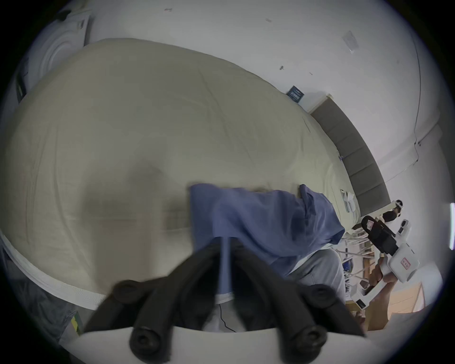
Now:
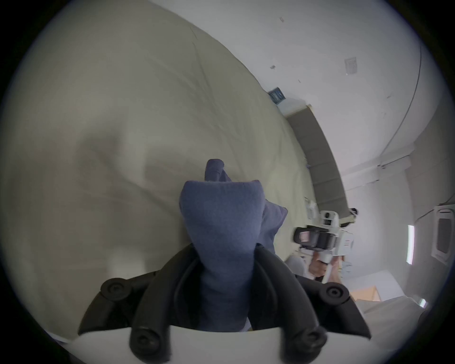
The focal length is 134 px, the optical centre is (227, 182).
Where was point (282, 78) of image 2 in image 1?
[295, 75]
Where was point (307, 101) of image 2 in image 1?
[326, 92]
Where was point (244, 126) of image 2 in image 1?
[256, 128]
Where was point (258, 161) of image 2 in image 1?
[273, 155]
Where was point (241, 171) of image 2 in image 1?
[254, 163]
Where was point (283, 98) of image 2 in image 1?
[302, 95]
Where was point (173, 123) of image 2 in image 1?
[191, 134]
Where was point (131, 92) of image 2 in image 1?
[157, 119]
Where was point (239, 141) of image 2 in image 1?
[251, 140]
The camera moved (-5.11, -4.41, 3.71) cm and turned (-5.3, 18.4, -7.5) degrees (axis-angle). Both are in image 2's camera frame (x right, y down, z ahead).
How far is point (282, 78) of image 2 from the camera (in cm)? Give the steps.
Match in image 1: (295, 75)
Lens distortion: too large to triangulate
Estimated depth ≈ 88.1 cm
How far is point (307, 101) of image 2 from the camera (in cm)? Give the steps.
Match in image 1: (326, 92)
Lens distortion: too large to triangulate
Estimated depth ≈ 112.2 cm
